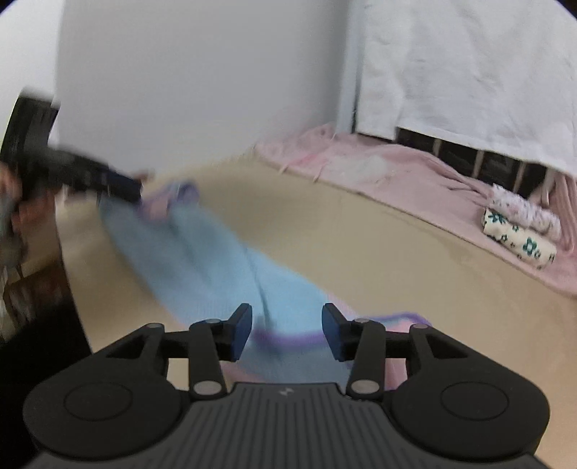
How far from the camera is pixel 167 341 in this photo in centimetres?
7.9

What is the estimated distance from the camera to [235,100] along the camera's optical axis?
0.587 meters

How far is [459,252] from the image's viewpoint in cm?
36.5

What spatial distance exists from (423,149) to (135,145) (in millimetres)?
749

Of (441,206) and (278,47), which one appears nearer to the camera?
(441,206)

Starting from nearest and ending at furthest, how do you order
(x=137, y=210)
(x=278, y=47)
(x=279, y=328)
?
1. (x=279, y=328)
2. (x=137, y=210)
3. (x=278, y=47)

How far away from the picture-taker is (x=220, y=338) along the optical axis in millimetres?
92

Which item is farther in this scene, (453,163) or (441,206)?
(453,163)

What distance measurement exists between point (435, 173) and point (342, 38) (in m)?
0.594

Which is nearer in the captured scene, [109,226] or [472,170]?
[109,226]

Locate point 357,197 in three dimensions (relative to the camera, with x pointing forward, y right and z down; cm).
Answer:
(50.2, 13.2, -9.2)

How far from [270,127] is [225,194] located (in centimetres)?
36.0

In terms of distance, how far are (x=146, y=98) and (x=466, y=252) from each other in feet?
2.118

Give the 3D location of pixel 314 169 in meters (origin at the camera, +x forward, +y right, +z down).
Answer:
(0.587, 0.059, -0.168)

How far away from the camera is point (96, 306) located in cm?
21.2

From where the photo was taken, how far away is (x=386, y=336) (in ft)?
0.291

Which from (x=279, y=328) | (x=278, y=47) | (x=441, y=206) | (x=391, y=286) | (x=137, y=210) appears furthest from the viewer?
(x=278, y=47)

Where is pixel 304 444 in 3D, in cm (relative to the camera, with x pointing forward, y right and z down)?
(3.9, 0.3, 3.6)

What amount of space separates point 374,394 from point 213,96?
64.2 centimetres

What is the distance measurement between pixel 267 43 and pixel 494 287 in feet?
2.392

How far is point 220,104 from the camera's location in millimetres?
563

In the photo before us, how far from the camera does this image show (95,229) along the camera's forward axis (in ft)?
1.067

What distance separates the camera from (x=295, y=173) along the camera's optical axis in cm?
58.4
